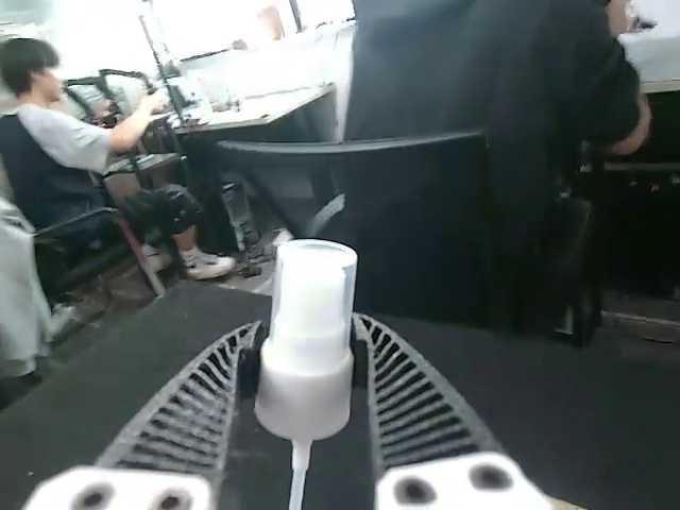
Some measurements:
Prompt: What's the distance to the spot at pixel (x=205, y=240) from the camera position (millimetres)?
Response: Around 2298 millimetres.

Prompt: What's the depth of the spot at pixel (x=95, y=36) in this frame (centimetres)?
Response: Somewhere near 229.8 centimetres.

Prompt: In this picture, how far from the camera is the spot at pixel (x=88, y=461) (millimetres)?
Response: It's 477 millimetres away.

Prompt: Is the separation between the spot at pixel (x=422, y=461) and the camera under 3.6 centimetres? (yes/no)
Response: no

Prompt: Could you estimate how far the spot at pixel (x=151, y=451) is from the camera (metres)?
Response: Its depth is about 0.085 metres.

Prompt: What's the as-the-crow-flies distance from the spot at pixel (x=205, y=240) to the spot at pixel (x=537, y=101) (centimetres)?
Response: They're about 190.2 centimetres apart.

